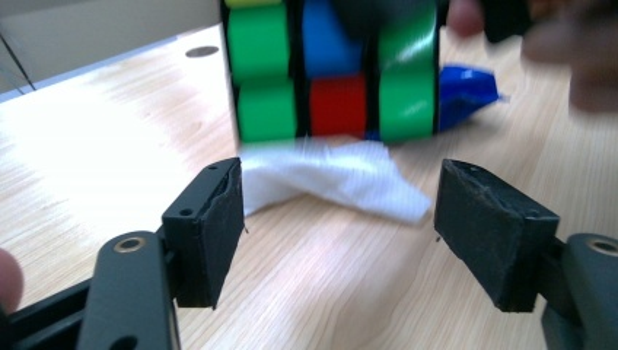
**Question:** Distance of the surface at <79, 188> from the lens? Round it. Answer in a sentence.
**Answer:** From where the picture was taken, the surface at <79, 188> is about 24 cm away.

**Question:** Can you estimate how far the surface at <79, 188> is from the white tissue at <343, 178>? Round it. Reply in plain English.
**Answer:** Straight-line distance, the white tissue at <343, 178> to the surface at <79, 188>: 20 cm.

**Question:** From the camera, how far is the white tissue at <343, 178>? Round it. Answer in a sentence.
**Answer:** The distance from the camera to the white tissue at <343, 178> is 21 cm.

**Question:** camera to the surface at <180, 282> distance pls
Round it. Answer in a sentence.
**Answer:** The distance from the camera to the surface at <180, 282> is 7 cm.

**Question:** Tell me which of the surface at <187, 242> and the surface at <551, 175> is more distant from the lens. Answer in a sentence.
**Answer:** Out of the surface at <187, 242> and the surface at <551, 175>, the one further from the camera is the surface at <551, 175>.

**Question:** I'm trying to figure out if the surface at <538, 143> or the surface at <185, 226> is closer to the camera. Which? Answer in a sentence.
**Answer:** Comparing how far the surface at <538, 143> and the surface at <185, 226> are from the camera, the nearer is the surface at <185, 226>.

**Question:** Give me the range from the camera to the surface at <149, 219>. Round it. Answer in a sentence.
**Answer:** The estimated depth of the surface at <149, 219> from the camera is 21 cm.

